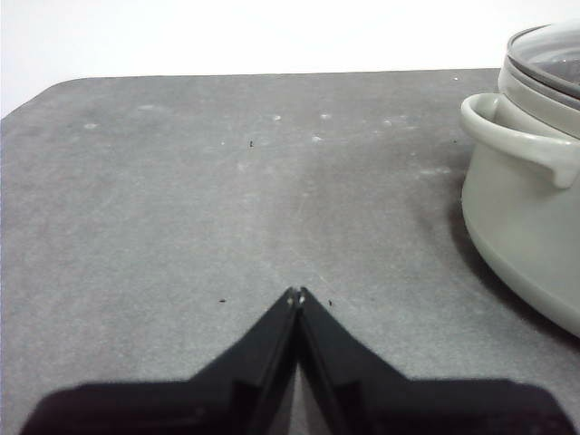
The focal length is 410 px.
Prompt: Should the TCP slide left or right to align with the lid @ (545, 52)?
Response: right

Prompt: how to center the jaws on the pot @ (520, 197)? left or right, up or down, how much
(Unit: cm) Positive means left and down.
Response: [-12.4, -0.1]

Prompt: Relative to the claw's center line in the wrist camera, how far up or down is the lid @ (545, 52), in cm? Count down as positive.
Response: -7.9

Prompt: From this vantage point, how far off is the lid @ (545, 52), in cm?
Response: 28.5

Prompt: how far ahead along the gripper direction is the pot @ (520, 197)
(Unit: cm)
Response: 11.5

